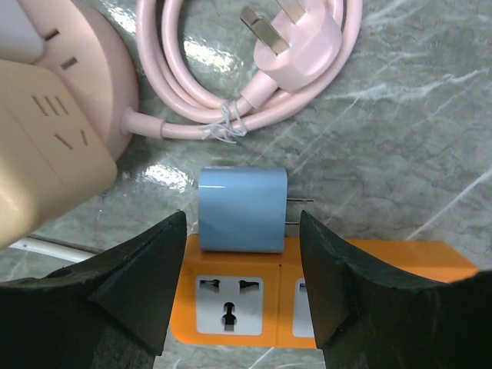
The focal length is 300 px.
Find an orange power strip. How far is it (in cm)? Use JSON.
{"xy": [231, 307], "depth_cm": 15.2}
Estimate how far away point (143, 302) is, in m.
0.095
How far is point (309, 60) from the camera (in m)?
0.123
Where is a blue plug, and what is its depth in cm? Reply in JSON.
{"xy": [244, 210], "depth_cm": 14.2}
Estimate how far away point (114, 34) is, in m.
0.144
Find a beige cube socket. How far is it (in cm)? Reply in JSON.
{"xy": [42, 147], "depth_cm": 9.6}
